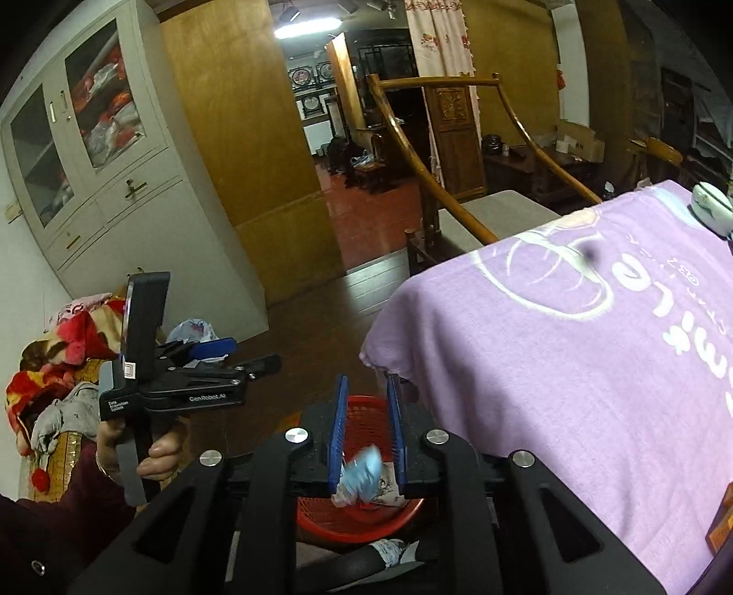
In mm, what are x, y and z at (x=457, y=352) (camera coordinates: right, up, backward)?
(63, -28, -190)

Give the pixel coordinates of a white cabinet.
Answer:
(114, 183)

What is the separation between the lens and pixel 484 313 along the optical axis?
0.20 meters

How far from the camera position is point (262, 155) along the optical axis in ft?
3.75

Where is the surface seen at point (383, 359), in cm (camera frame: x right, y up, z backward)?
(1.5, -4.9, -28.8)

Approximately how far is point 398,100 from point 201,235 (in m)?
3.11

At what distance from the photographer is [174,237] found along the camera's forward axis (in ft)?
2.82

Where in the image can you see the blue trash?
[361, 476]

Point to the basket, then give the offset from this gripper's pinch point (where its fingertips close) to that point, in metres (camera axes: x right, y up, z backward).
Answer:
[329, 517], offset (-0.053, -0.241, -0.175)

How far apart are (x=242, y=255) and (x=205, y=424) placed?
0.83 meters

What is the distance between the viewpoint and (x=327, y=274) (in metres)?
1.69

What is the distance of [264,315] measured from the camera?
1355mm

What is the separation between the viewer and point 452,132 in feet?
2.53

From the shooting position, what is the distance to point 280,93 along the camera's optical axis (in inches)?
38.61

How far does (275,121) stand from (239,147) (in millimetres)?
209

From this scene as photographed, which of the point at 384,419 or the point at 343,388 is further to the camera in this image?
the point at 384,419

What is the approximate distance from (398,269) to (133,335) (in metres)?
1.45

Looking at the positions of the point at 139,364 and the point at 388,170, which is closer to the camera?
the point at 139,364

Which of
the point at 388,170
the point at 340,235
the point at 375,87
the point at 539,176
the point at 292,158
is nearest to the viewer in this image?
the point at 375,87

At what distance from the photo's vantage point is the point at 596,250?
9.00 inches
